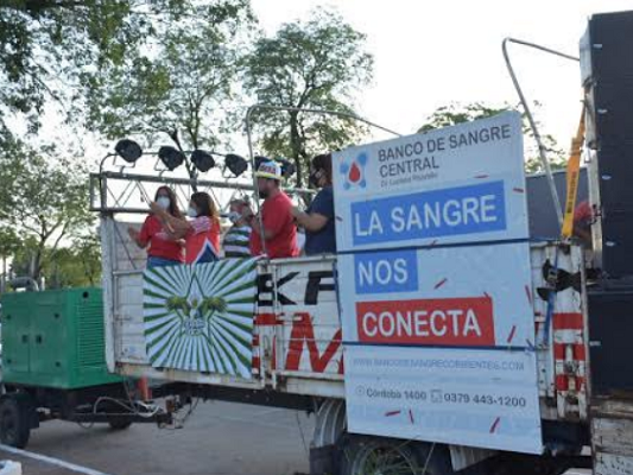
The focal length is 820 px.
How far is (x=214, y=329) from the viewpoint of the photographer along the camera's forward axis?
557 centimetres

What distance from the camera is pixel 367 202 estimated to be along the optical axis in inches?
182

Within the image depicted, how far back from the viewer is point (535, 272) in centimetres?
388

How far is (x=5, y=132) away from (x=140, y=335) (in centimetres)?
598

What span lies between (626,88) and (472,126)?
29.6 inches

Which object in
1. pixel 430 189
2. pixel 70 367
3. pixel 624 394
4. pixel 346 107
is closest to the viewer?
pixel 624 394

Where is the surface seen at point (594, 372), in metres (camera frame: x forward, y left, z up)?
(3.63, -1.24, -0.60)

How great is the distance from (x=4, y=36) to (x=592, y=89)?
24.9 ft

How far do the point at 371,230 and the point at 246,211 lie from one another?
7.62 ft

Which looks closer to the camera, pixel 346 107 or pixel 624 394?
pixel 624 394

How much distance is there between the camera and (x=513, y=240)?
12.9ft

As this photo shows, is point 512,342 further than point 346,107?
No

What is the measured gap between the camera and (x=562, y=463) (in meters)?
4.51

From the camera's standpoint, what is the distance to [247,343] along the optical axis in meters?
5.34

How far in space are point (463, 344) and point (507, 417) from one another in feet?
1.36

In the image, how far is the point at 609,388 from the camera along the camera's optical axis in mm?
3600

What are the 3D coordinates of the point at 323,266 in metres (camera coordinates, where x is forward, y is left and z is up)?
(4.89, -0.04, -0.17)

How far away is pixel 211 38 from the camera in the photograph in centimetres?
1163

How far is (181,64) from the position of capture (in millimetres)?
22405

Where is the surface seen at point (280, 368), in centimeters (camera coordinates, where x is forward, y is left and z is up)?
(519, 23, -83)

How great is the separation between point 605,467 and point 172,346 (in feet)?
10.9

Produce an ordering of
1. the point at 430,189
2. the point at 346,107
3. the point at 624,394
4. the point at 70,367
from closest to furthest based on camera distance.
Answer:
the point at 624,394 < the point at 430,189 < the point at 70,367 < the point at 346,107

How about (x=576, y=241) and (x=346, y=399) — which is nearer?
(x=576, y=241)
